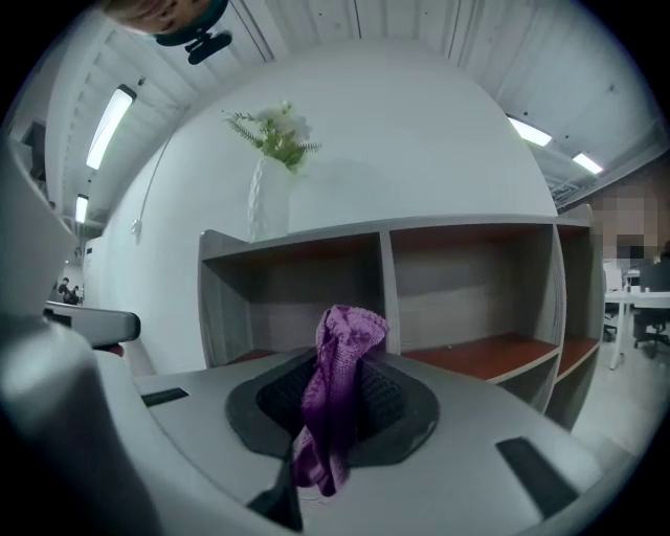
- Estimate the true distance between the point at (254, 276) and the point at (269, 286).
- 4.8 centimeters
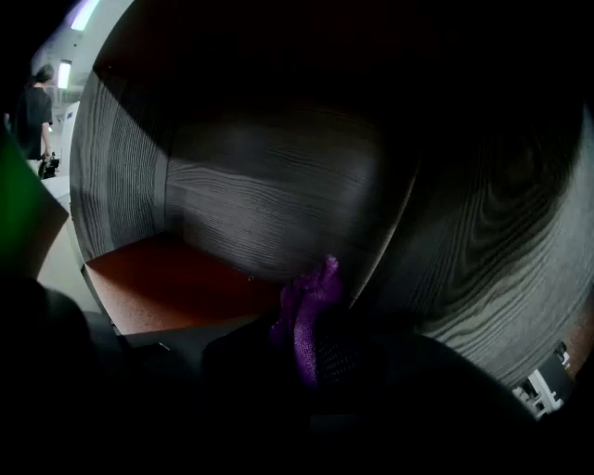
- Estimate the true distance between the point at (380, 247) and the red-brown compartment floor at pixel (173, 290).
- 21.2 centimeters
